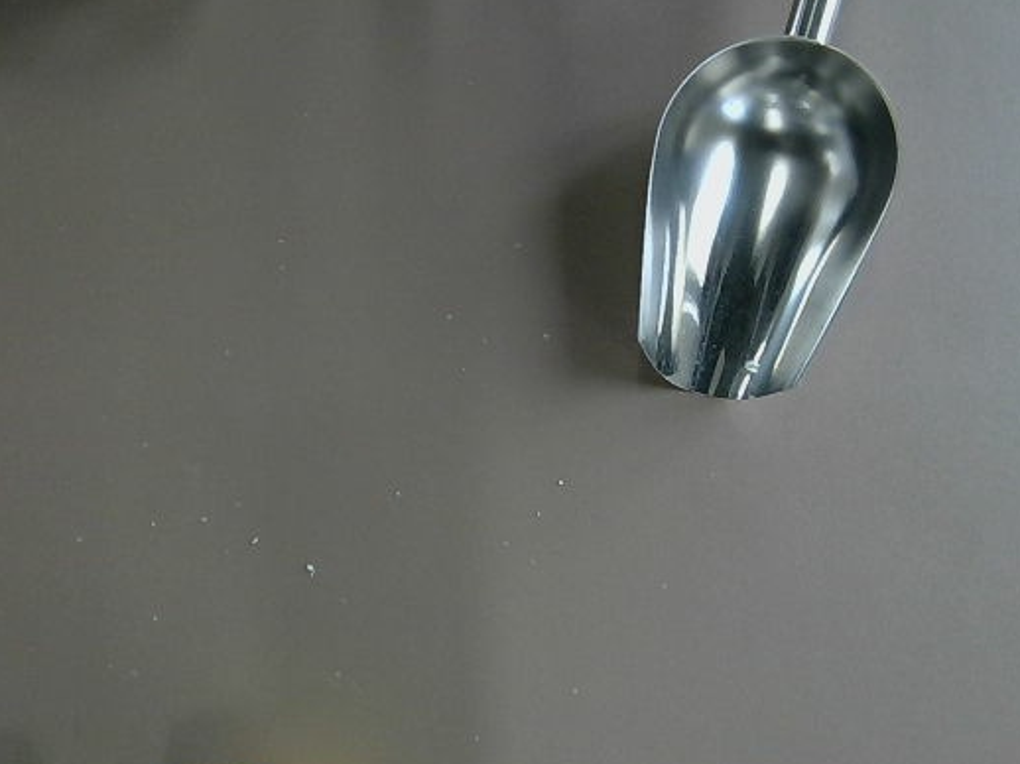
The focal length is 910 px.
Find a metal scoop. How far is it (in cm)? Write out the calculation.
Location: (776, 140)
Endpoints: (666, 110), (894, 145)
Size in pixels = √((894 - 666)² + (145 - 110)²) = 231 px
Real size ≈ 9.0 cm
Depth = focal length × real size / size in pixels = 910 × 9.0 / 231 = 35.5 cm
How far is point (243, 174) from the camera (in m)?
0.408
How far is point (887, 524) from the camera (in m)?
0.384
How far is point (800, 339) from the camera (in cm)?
37.0
